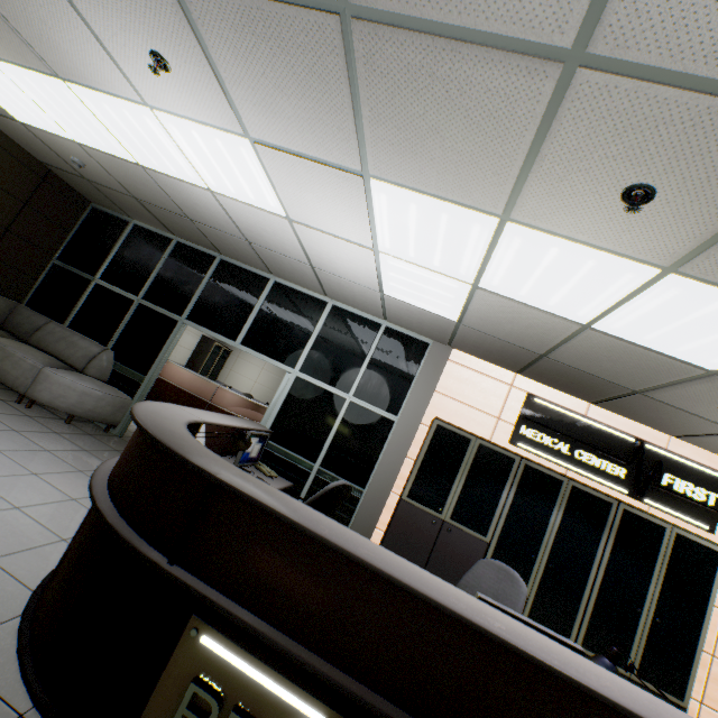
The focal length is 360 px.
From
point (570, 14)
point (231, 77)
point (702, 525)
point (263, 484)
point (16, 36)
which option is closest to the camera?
point (570, 14)

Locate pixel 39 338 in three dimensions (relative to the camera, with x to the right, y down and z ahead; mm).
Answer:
(-5133, -334, 5773)

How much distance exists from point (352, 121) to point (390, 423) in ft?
12.4

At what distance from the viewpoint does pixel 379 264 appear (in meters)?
3.78

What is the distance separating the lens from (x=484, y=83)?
5.32 feet

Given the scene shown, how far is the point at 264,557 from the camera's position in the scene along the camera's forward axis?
1.57 m

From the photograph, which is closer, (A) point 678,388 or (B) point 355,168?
(B) point 355,168

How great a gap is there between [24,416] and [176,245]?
11.1ft

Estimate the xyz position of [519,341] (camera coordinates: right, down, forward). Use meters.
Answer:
(1.78, -0.19, 3.98)

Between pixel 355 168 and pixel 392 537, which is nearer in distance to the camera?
pixel 355 168

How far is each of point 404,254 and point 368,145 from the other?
1180 millimetres

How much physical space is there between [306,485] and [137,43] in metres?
4.70

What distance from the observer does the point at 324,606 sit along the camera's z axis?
1499 mm

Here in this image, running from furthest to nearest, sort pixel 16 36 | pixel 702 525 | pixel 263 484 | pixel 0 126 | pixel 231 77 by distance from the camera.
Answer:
1. pixel 0 126
2. pixel 702 525
3. pixel 16 36
4. pixel 231 77
5. pixel 263 484

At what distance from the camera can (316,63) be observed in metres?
1.90

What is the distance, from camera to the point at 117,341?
5930 millimetres

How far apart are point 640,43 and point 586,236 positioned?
1.06m

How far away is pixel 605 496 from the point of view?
404 centimetres

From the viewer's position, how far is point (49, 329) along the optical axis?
5883 millimetres

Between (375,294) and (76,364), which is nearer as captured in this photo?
(375,294)

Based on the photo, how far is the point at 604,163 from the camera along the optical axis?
1.71m

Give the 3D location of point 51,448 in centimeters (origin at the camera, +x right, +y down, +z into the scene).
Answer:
(-346, 100, 404)

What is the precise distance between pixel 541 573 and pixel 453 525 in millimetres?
1021
